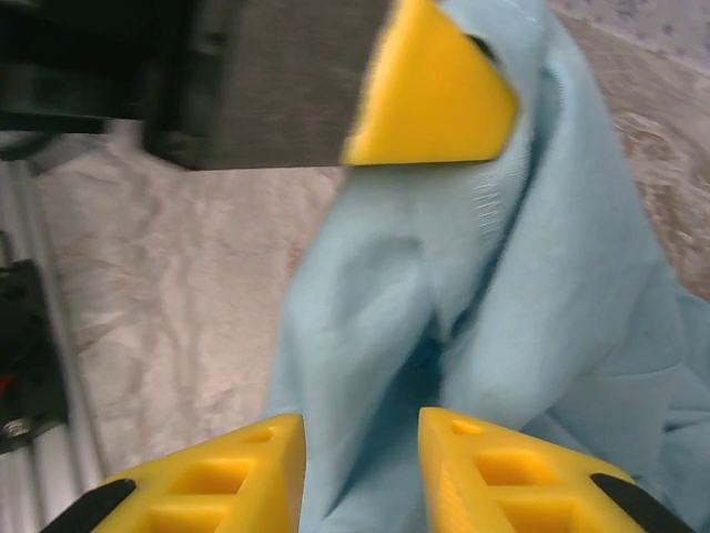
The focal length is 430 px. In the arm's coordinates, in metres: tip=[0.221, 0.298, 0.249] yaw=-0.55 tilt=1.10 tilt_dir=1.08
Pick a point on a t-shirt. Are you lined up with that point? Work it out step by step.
T-shirt: pixel (533, 279)
Going straight down, the gripper lands at: (385, 488)
Error right in the image ≈ 0.043 m
Error up in the image ≈ 0.033 m
Image right, in the arm's axes = (cos(yaw), sin(yaw)) = (cos(-0.55), sin(-0.55)) = (0.853, -0.523)
Image up, in the arm's axes = (-sin(yaw), cos(yaw)) = (0.523, 0.853)
Move = error right × image right + error up × image up = 0.043 × (0.853, -0.523) + 0.033 × (0.523, 0.853) = (0.054, 0.006) m
New position = tip + move = (0.221, 0.298) + (0.054, 0.006) = (0.275, 0.304) m
Distance to move = √(0.054² + 0.006²) = 0.054 m
Lined up (within 0.02 m)? 0.054 ≥ 0.02, so no
